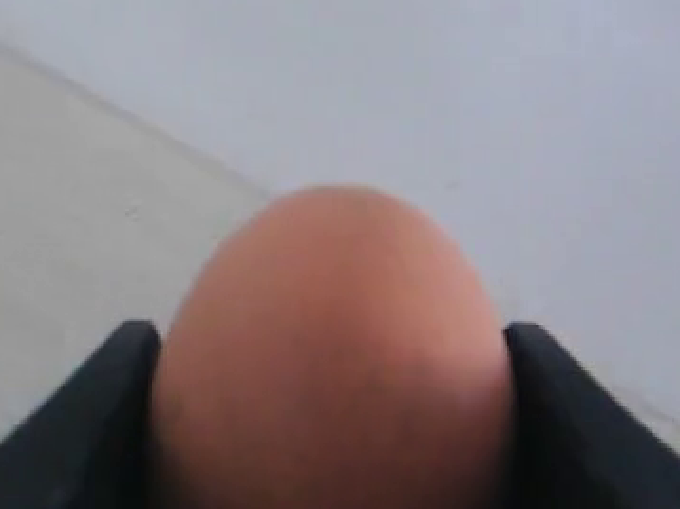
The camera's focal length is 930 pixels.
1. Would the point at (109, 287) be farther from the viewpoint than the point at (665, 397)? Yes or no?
no
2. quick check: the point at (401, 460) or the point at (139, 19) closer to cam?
the point at (401, 460)
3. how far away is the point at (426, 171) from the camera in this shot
about 452mm
